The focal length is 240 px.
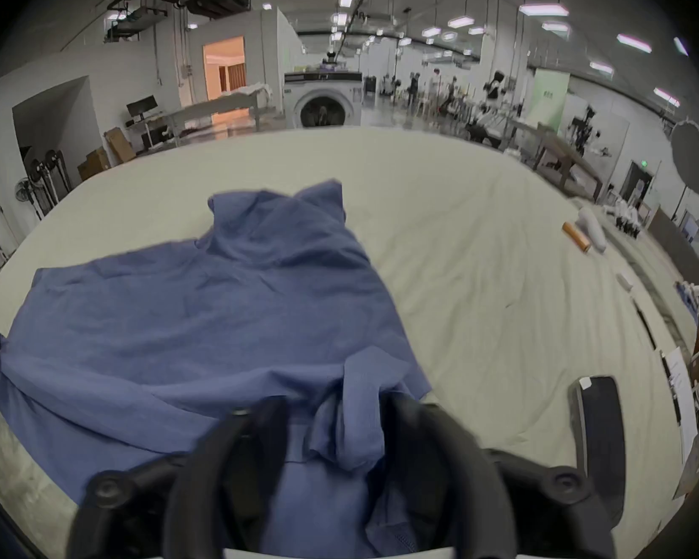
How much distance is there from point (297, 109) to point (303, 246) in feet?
6.13

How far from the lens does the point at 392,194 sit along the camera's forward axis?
348mm

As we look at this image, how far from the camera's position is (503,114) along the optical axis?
332.2 cm

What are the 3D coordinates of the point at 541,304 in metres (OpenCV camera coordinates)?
(0.215, 0.024, 0.212)

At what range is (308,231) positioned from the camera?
224 millimetres

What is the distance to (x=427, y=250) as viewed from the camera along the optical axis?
258mm

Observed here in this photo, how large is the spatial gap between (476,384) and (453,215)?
0.24 metres

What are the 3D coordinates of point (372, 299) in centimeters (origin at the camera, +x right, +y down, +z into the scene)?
(1.8, 1.5, 18.8)

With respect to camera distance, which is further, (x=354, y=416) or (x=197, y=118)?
(x=197, y=118)

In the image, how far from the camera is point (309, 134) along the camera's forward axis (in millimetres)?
660

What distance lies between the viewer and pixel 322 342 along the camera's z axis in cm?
16.9

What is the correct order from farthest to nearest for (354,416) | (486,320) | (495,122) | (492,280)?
1. (495,122)
2. (492,280)
3. (486,320)
4. (354,416)

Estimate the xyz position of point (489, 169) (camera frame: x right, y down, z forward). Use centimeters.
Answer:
(37.6, -29.8, 53.4)

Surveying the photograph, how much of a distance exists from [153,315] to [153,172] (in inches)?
23.54

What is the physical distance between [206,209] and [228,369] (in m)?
0.27

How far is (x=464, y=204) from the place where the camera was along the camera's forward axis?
350 mm

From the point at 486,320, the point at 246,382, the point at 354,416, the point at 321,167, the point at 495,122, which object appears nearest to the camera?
the point at 354,416

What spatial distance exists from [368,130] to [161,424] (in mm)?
888

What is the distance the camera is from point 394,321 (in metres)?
0.17

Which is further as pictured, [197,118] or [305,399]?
[197,118]

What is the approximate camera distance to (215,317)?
18.1cm

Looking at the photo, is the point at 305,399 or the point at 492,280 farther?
the point at 492,280

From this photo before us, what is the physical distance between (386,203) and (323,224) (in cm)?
13.6
